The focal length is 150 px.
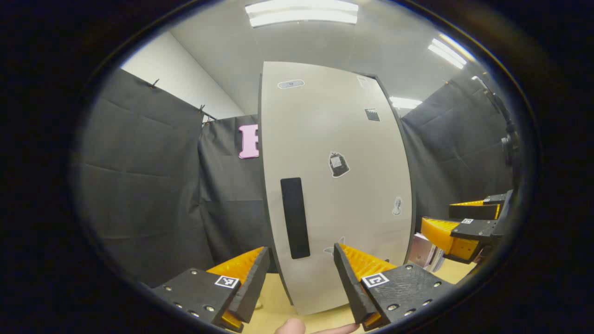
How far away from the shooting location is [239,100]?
9.405 ft

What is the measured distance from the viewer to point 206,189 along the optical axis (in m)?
1.003

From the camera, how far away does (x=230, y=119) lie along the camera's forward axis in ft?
4.339

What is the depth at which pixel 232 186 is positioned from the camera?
3.446 ft

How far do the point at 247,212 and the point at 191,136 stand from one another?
90.0cm

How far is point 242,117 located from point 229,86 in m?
1.862

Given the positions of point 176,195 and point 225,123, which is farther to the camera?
point 225,123

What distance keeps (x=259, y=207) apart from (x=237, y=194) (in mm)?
197

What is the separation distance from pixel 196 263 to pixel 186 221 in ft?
1.190

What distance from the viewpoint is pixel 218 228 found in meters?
0.917

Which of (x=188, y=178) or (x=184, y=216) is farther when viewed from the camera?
(x=188, y=178)

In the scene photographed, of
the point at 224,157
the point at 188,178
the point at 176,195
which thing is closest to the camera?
the point at 176,195

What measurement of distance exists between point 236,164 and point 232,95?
2.509 meters

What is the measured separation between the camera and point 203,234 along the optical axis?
0.868 meters

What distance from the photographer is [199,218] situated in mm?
895

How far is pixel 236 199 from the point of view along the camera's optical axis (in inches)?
40.06

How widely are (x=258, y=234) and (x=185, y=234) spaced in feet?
1.778

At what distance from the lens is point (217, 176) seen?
106.2cm

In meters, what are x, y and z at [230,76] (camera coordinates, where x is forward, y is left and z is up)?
(2.096, 1.241, 1.985)

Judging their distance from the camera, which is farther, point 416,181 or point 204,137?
point 204,137

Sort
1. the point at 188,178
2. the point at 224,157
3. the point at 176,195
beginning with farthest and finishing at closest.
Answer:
the point at 224,157, the point at 188,178, the point at 176,195

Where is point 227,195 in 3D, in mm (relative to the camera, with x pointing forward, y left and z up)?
(1014, 520, -231)

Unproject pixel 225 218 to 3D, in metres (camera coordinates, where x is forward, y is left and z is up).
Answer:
(0.949, 0.520, -0.417)
